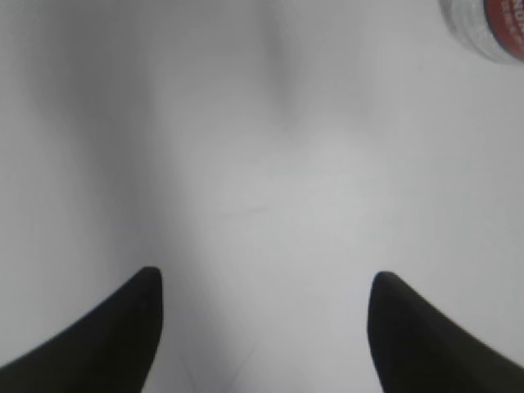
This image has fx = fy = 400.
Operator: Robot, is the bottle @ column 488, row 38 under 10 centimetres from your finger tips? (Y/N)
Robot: N.
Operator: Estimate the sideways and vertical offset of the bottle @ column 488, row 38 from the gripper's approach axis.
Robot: Right 9.4 centimetres, then up 6.8 centimetres.
